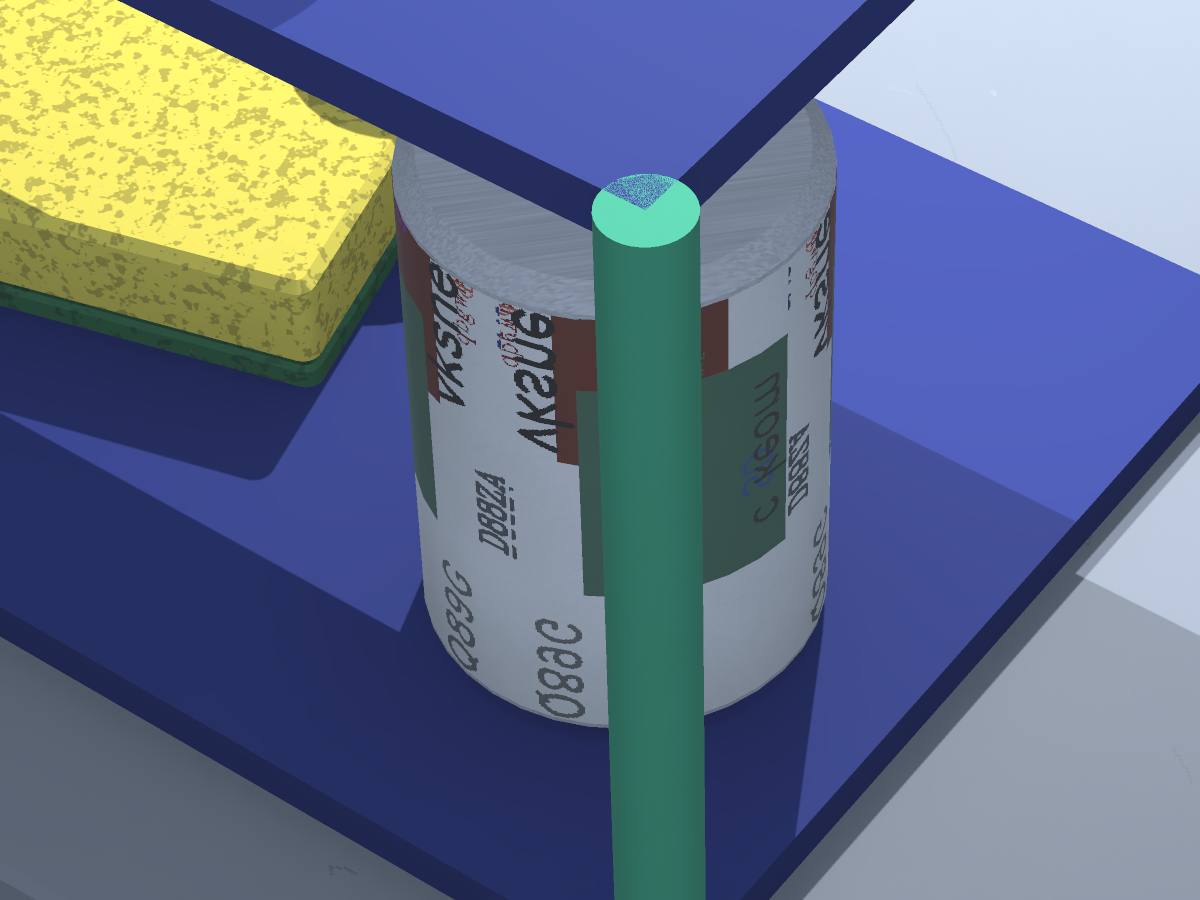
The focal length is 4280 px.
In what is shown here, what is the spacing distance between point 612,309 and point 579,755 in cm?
17.5

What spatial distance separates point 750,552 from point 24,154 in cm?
18.4

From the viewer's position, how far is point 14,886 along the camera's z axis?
757 mm

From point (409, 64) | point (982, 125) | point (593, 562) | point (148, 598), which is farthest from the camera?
point (982, 125)

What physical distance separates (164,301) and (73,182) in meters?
0.030

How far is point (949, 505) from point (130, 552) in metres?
0.153

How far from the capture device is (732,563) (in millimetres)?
736

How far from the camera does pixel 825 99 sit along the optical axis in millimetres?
895

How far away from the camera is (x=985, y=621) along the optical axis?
2.562 feet

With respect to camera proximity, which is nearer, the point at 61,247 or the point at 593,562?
the point at 593,562

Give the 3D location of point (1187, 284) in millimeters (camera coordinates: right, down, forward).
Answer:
(115, -32, 841)

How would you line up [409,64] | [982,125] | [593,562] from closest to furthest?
[409,64] < [593,562] < [982,125]

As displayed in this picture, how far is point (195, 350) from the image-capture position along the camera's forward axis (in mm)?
830

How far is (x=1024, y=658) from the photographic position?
787 millimetres

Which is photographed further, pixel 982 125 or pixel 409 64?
pixel 982 125

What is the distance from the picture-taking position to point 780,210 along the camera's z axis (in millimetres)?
697

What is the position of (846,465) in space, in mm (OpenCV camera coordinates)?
(47, 3, 809)

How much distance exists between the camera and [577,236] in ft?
2.276

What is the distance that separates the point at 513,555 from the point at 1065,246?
0.168 metres

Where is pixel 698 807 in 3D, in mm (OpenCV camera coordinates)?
(16, 57, 684)

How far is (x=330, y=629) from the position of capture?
0.783m

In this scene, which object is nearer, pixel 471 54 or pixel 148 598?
pixel 471 54

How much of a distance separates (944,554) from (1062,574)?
2.4cm
